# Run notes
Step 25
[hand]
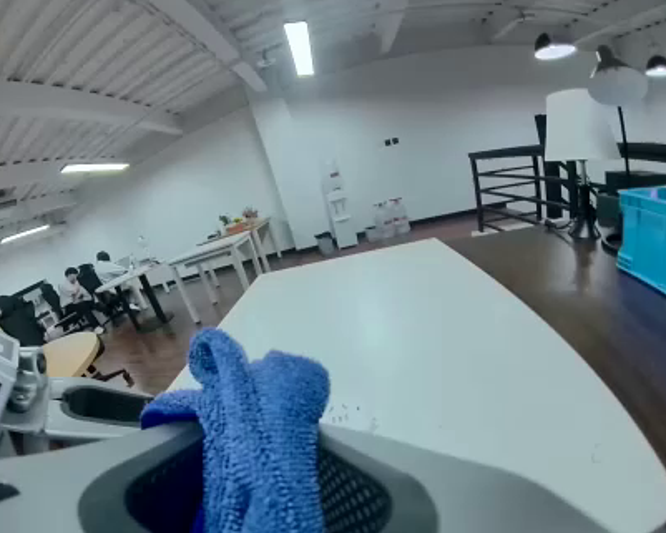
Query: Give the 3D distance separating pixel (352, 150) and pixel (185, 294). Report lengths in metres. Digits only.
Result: 3.14
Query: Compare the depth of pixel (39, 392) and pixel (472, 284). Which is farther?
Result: pixel (472, 284)
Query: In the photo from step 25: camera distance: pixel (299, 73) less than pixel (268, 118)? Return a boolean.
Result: true
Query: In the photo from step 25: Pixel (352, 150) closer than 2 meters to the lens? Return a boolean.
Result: false
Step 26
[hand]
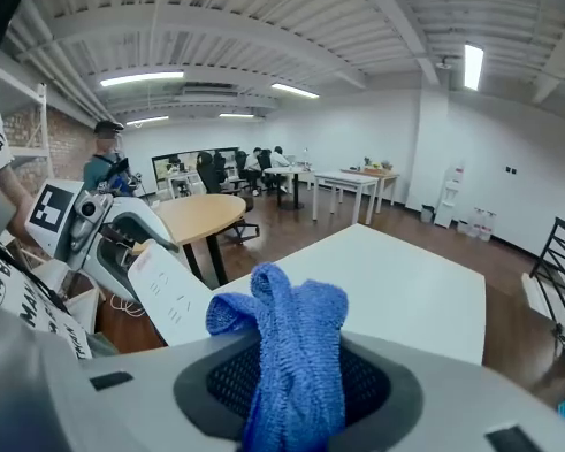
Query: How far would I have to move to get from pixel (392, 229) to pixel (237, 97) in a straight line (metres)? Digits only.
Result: 5.23
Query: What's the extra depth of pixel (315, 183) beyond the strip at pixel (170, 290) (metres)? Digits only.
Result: 2.60
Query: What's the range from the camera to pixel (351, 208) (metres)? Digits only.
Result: 3.48
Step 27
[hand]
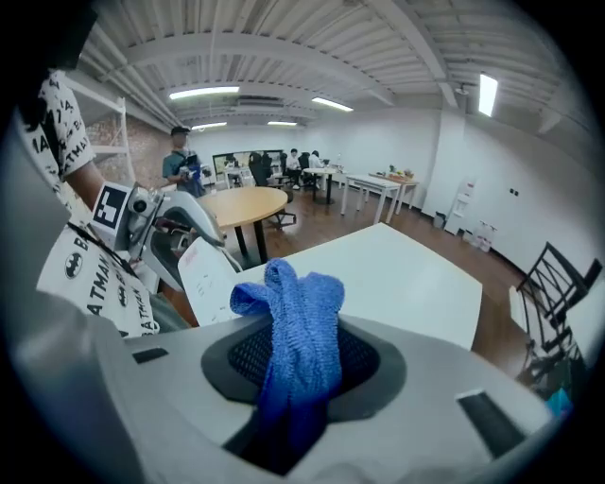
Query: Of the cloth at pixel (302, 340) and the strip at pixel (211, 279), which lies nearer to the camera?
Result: cloth
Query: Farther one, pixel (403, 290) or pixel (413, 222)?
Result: pixel (413, 222)
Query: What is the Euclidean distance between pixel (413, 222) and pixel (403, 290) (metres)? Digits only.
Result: 3.11
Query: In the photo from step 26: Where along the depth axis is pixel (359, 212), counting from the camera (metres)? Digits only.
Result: 3.18
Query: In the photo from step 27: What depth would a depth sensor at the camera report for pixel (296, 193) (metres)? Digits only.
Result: 4.15
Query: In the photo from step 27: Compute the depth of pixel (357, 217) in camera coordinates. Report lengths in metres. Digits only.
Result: 2.78
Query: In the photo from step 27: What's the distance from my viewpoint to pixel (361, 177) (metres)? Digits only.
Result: 2.38
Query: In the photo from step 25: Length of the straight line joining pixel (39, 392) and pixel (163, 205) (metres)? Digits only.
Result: 4.91
